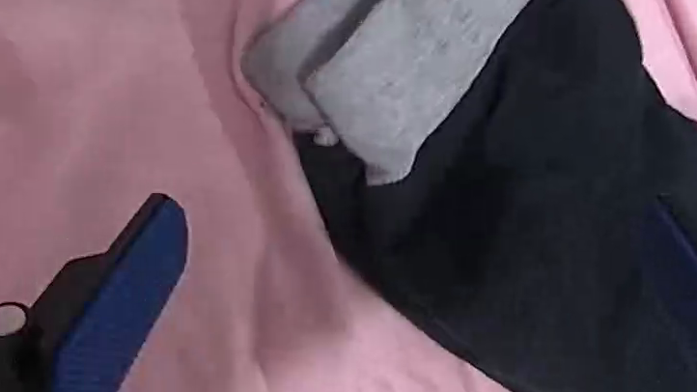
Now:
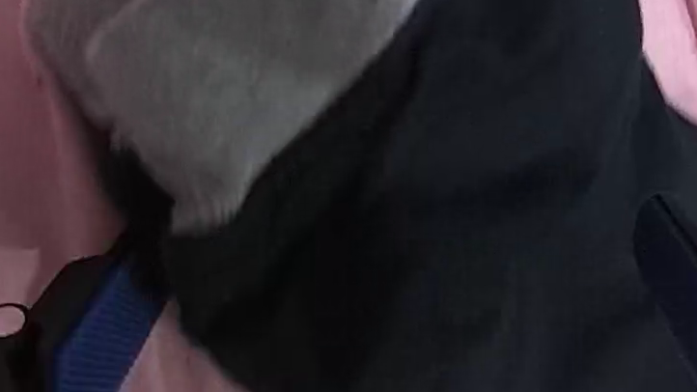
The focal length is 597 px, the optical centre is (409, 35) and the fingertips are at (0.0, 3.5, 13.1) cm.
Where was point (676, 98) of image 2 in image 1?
[674, 102]
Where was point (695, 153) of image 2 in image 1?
[693, 142]
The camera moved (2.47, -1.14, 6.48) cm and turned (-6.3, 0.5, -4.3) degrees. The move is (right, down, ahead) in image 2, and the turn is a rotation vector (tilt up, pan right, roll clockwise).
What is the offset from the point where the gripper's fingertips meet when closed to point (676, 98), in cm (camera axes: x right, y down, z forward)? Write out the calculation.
Match in image 1: (674, 102)
Lens distortion: too large to triangulate
Depth by eye ≈ 23.7 cm
Right of the camera ≈ 11.5 cm
Down from the camera ≈ 2.7 cm
Offset = (right, down, depth) − fingertips = (11.5, 2.7, 23.7) − (0.0, 3.5, 13.1) = (11.5, -0.8, 10.6) cm
Between the fingers? no
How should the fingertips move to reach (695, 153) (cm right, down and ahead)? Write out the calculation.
Match in image 1: (693, 142)
Lens distortion: too large to triangulate
Depth by eye ≈ 19.6 cm
Right of the camera ≈ 10.4 cm
Down from the camera ≈ 4.3 cm
Offset = (right, down, depth) − fingertips = (10.4, 4.3, 19.6) − (0.0, 3.5, 13.1) = (10.4, 0.8, 6.5) cm
Between the fingers? no
